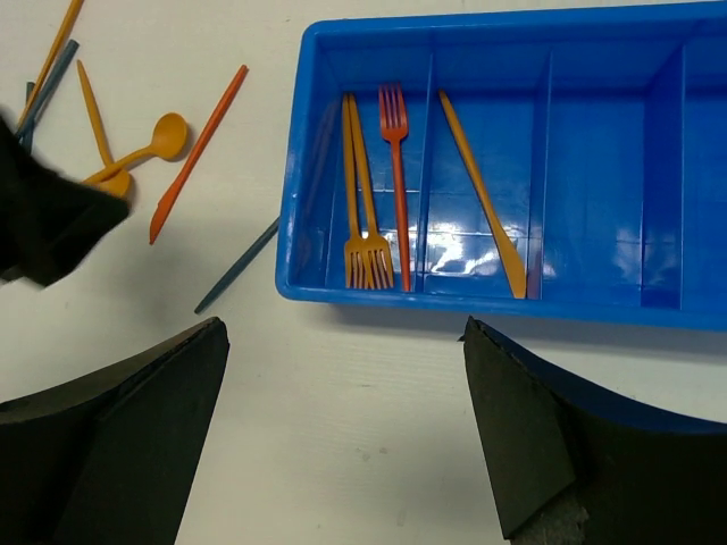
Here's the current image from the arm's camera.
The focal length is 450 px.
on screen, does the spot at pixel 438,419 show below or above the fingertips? The spot at pixel 438,419 appears below the fingertips in the picture.
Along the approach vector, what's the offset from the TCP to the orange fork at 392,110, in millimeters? Close to 264 mm.
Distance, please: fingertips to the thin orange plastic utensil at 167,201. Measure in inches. approx 13.1 in
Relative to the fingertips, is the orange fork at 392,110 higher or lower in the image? In the image, the orange fork at 392,110 appears higher than the fingertips.
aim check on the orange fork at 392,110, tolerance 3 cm No.
